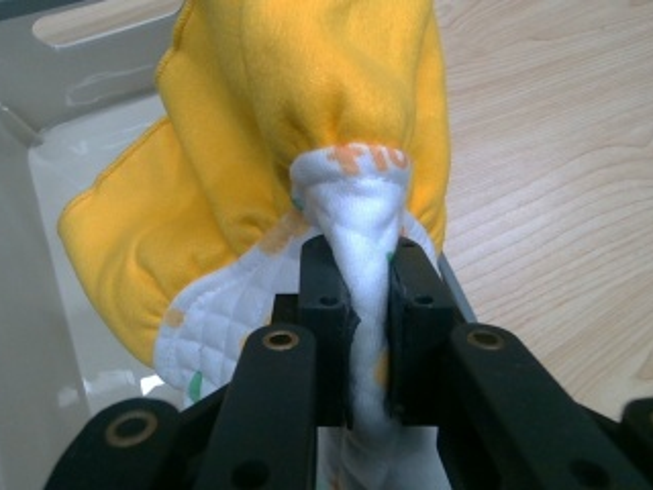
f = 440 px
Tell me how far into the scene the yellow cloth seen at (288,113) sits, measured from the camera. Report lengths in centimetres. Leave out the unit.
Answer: 9.2
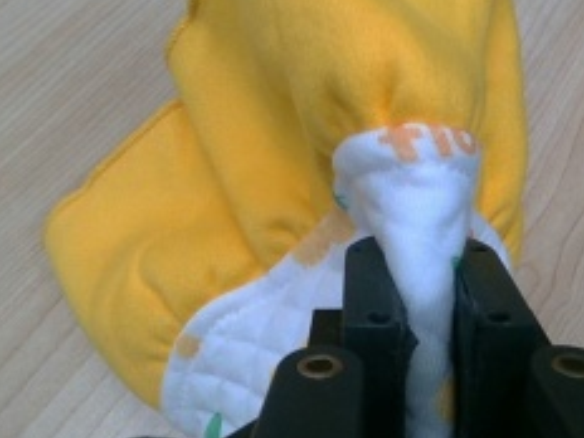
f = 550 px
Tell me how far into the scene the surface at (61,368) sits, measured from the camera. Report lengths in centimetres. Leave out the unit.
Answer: 19.5
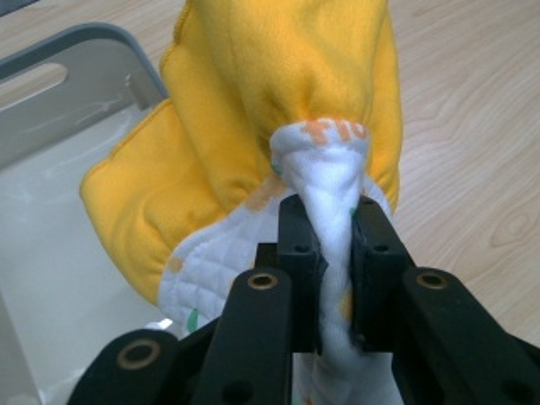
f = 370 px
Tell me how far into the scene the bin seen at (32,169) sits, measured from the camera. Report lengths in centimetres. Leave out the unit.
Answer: 32.6
